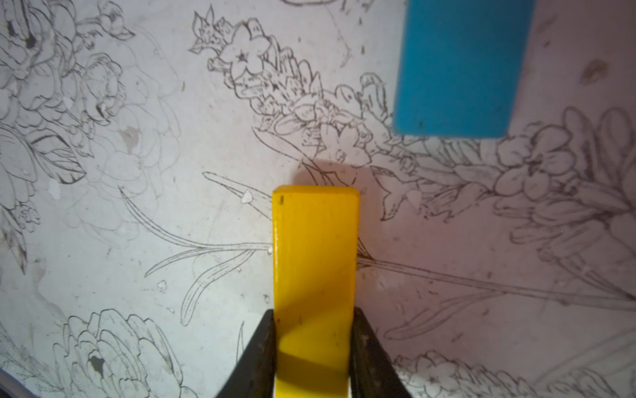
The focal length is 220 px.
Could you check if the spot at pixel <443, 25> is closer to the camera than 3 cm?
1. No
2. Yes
1.
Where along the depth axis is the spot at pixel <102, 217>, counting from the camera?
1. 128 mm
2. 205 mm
1.
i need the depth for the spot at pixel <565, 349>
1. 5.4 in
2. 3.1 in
2.
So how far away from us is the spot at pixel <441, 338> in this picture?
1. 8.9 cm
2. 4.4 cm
1.
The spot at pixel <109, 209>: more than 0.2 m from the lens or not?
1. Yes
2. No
2.
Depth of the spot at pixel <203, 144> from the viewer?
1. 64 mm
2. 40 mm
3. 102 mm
3.
